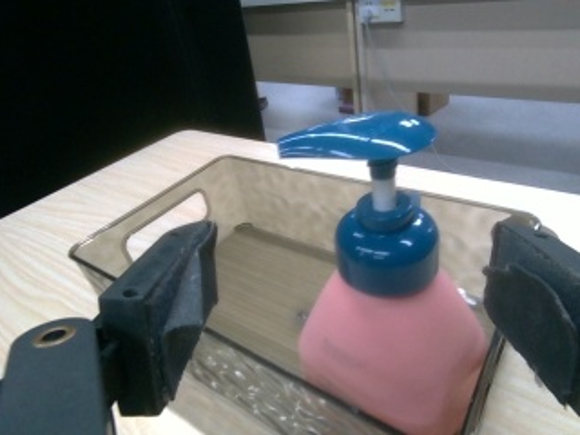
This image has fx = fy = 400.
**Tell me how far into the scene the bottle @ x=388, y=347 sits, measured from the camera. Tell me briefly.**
Close to 13.8 centimetres.

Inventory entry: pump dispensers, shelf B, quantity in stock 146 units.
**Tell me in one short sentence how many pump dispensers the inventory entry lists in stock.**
The entry lists 146 units in stock.

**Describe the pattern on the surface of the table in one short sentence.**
The table has a light wood-grain pattern.

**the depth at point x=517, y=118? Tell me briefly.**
That's 197.6 centimetres.

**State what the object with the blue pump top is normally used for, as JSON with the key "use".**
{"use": "dispensing liquid such as soap or lotion"}

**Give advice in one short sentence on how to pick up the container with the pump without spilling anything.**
Grip it firmly around the body, keep it upright, and avoid pressing down on the pump.

